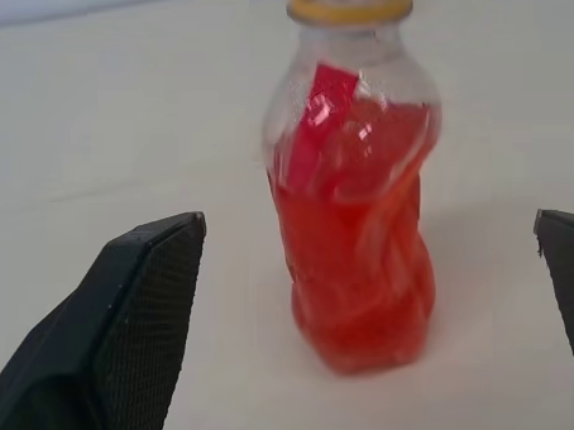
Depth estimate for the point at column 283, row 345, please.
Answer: The camera sees the point at column 283, row 345 at a depth of 0.221 m.
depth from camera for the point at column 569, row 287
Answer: In camera coordinates, the point at column 569, row 287 has a depth of 0.087 m.
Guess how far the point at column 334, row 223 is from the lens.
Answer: Seen from the camera, the point at column 334, row 223 lies at a depth of 0.155 m.
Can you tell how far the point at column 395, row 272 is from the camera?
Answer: The image puts the point at column 395, row 272 at a depth of 0.177 m.
